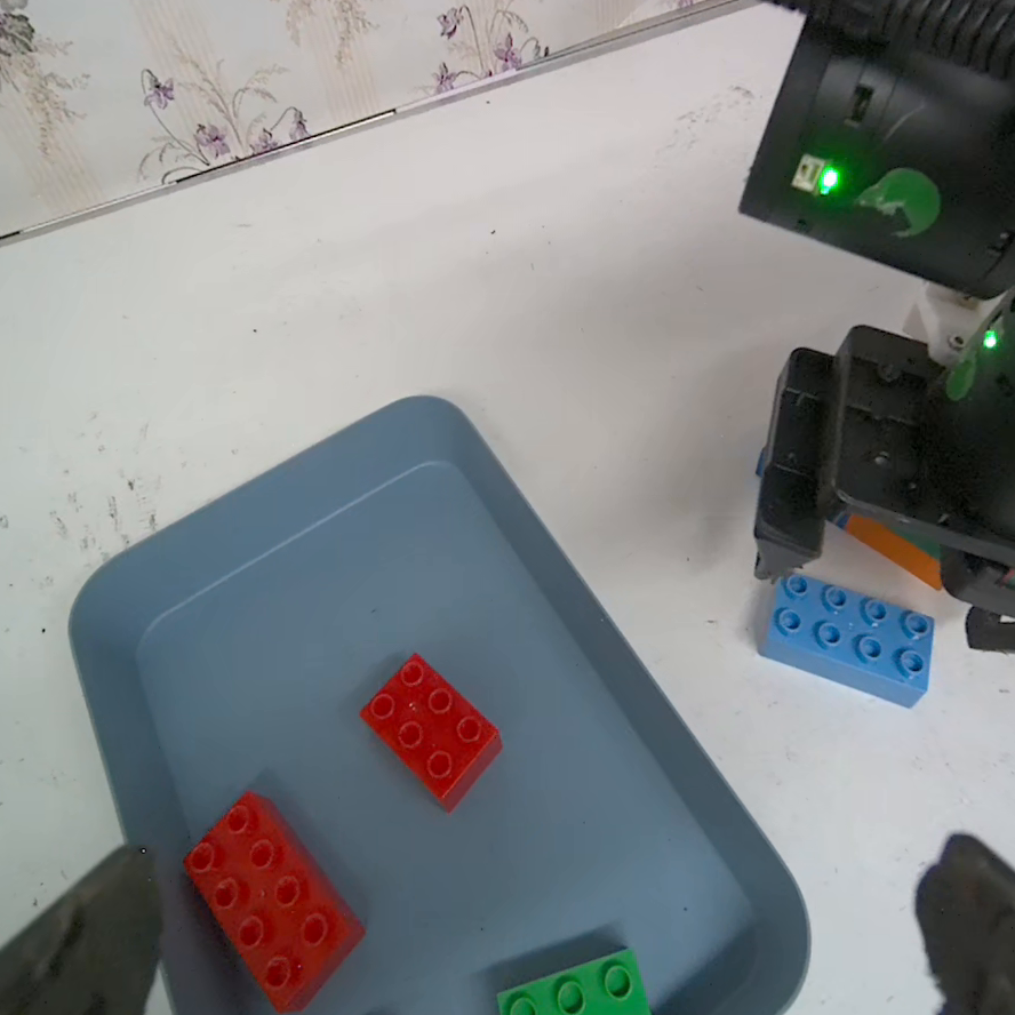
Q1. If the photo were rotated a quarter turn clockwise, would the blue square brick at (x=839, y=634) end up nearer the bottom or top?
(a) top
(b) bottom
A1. b

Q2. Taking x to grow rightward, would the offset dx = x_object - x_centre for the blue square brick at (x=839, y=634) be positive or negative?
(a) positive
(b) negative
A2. a

